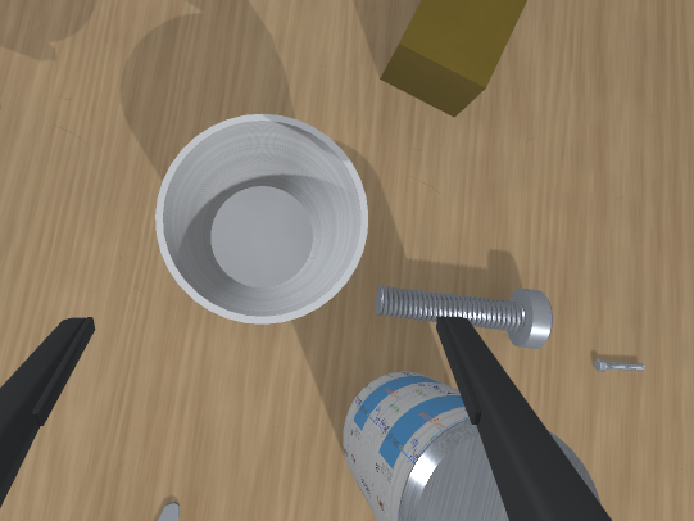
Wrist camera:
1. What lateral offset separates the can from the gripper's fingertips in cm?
5.0 centimeters right.
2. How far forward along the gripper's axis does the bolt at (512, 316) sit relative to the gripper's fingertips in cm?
9.7 centimeters.
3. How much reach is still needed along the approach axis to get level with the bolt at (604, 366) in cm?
9.6 centimeters.
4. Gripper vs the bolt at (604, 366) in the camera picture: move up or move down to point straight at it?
Down.
